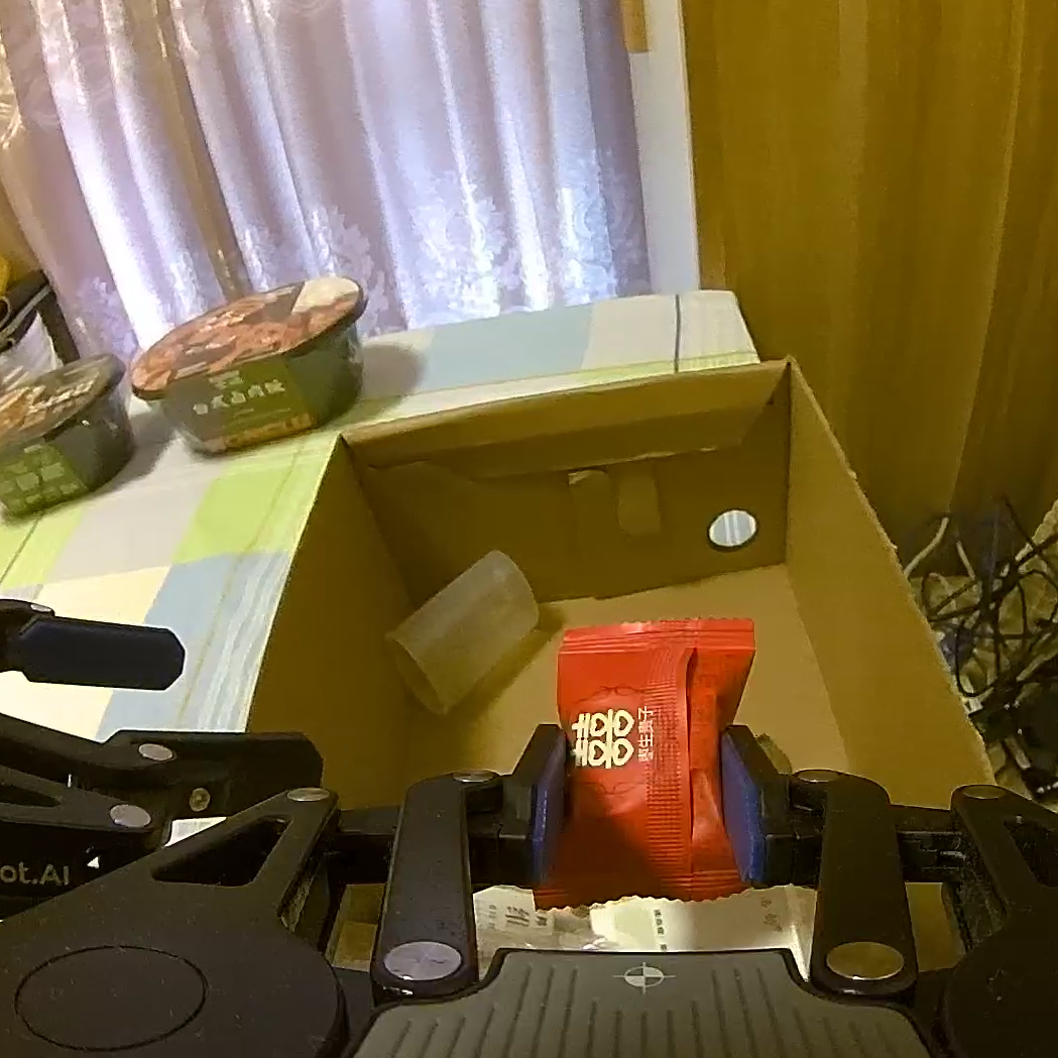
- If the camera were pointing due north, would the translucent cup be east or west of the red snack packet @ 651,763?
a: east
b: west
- b: west
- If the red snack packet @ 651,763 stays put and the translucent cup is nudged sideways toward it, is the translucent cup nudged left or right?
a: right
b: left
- a: right
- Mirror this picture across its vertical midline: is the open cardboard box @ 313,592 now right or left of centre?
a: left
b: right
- b: right
